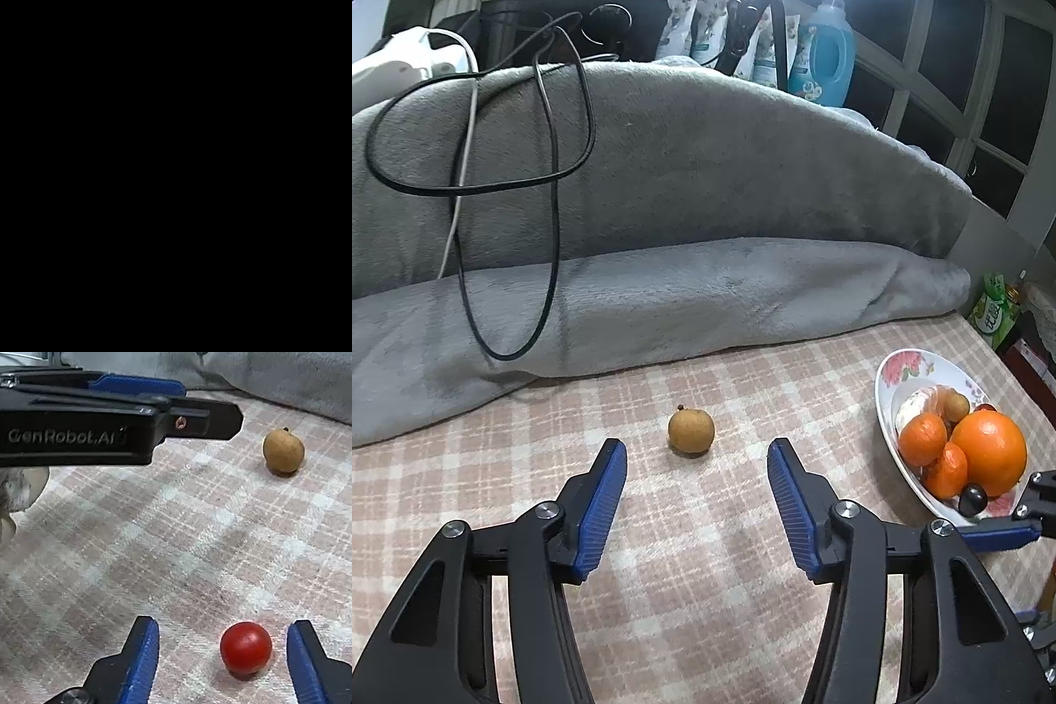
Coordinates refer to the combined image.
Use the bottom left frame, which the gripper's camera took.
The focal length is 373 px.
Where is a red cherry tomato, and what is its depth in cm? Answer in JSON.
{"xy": [244, 648], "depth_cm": 16.5}
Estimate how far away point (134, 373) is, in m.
0.349
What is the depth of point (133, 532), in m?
0.244
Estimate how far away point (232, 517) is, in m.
0.238
